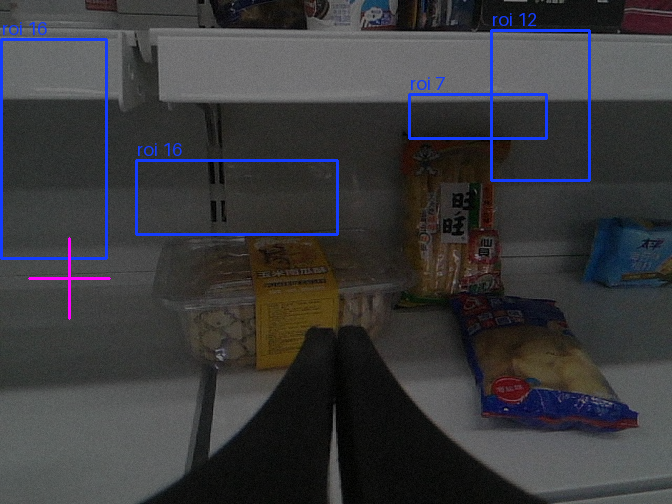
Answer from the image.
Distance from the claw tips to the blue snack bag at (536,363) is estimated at 14.9 inches.
